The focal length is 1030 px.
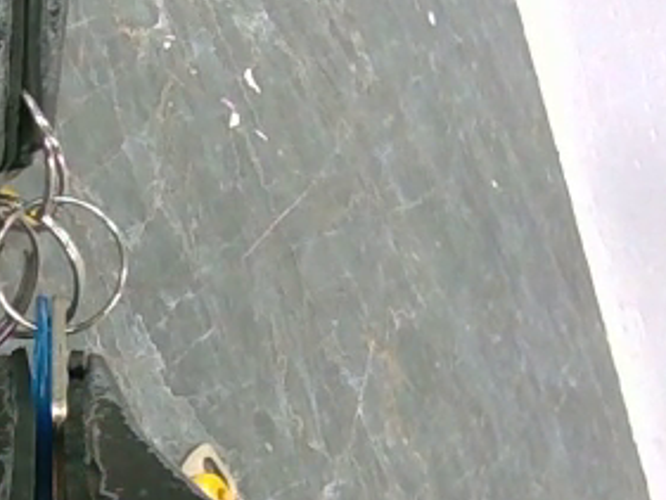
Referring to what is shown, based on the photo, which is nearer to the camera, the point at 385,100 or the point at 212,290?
the point at 212,290

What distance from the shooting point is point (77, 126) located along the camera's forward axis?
1.027 ft

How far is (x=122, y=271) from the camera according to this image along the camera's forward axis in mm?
314

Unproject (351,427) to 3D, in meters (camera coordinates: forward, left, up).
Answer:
(0.417, -0.005, -0.070)

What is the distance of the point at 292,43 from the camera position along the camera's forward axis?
44.6cm

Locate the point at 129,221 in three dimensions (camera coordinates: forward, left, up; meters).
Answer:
(0.326, 0.065, 0.009)

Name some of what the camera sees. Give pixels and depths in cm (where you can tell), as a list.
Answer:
- blue-headed key [43,401]: 11.8 cm
- keyring [3,268]

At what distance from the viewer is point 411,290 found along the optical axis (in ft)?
1.610

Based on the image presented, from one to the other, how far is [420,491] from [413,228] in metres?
0.123

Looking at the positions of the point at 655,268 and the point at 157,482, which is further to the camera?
the point at 655,268

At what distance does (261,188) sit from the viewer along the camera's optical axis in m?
0.399

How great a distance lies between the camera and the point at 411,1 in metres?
0.568

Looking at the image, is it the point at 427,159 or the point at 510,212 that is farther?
the point at 510,212

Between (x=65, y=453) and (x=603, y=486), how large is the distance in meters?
0.582

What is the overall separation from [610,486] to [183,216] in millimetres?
397

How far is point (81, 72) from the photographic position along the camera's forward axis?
0.322 metres

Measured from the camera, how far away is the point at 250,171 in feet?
1.295

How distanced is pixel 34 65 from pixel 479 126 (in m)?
0.505
